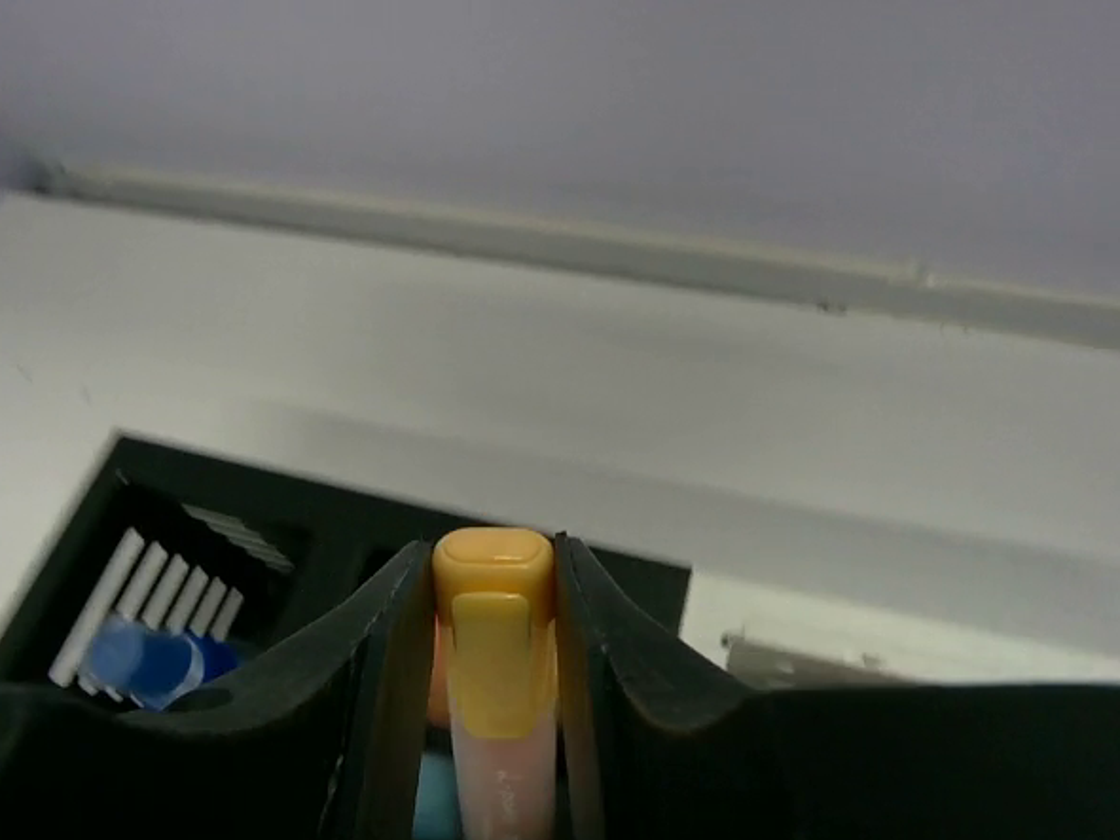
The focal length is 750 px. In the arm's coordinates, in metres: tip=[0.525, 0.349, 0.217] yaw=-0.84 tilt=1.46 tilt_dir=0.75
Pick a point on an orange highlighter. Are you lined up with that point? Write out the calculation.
Orange highlighter: at (493, 573)
Spot straight below the gripper: (494, 557)
Error right in the image ≈ 0.002 m
Error up in the image ≈ -0.007 m
Image right, in the arm's axes = (cos(yaw), sin(yaw)) = (cos(-0.84), sin(-0.84)) = (0.667, -0.745)
Image up, in the arm's axes = (-sin(yaw), cos(yaw)) = (0.745, 0.667)
Move = error right × image right + error up × image up = 0.002 × (0.667, -0.745) + (-0.007) × (0.745, 0.667) = (-0.004, -0.006) m
Target = tip + move = (0.525, 0.349) + (-0.004, -0.006) = (0.521, 0.343) m
Length of the move = √((-0.004)² + (-0.006)²) = 0.007 m
Lined up (within 0.02 m)? 0.007 < 0.02, so yes
